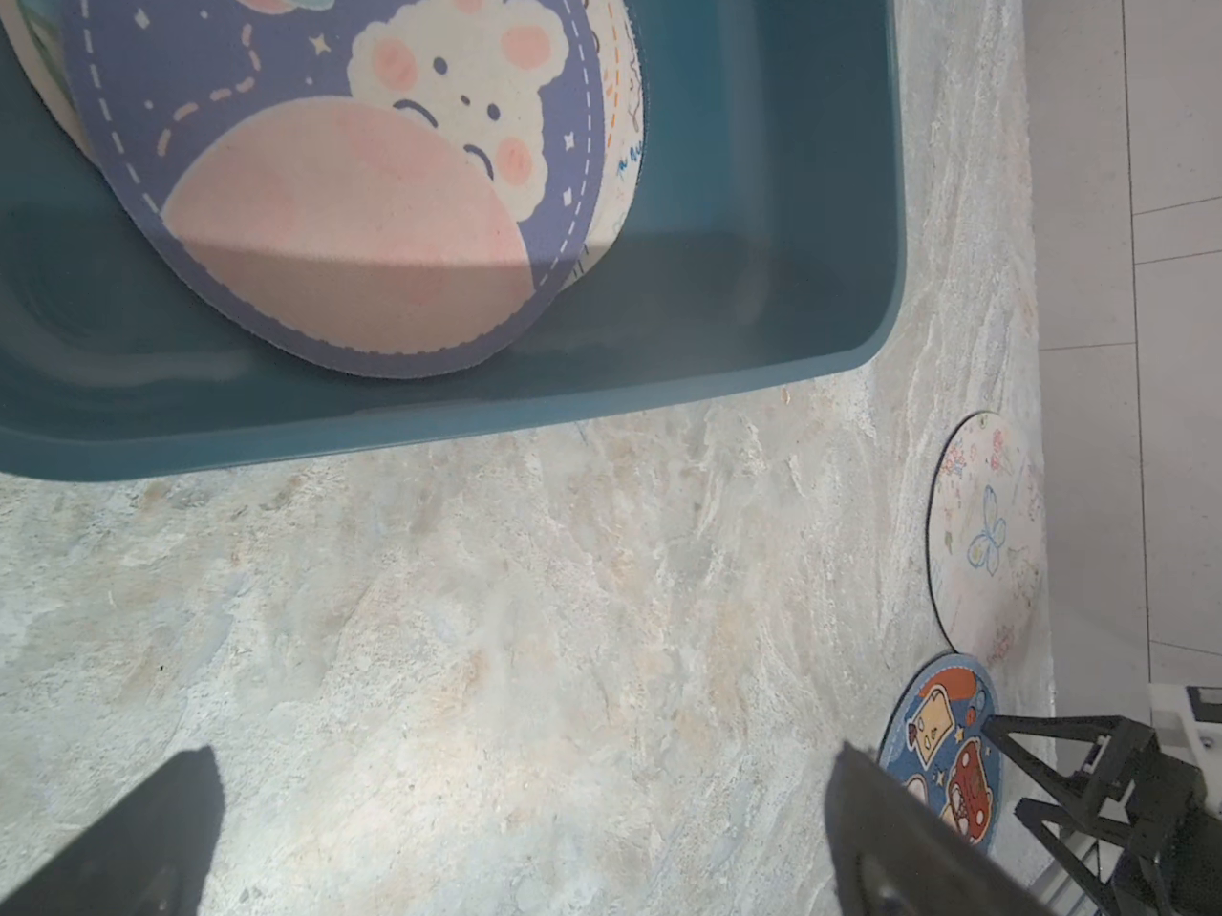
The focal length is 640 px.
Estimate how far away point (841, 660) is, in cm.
37.3
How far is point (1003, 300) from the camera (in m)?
0.491
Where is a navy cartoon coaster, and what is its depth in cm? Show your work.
Location: (336, 74)
Edges: (72, 91), (600, 91)
Apparent size = 600 − 72 = 528 px
Actual size ≈ 17.3 cm
Depth = focal length × actual size / apparent size = 640 × 17.3 / 528 = 21.0 cm
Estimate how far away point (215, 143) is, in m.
0.184
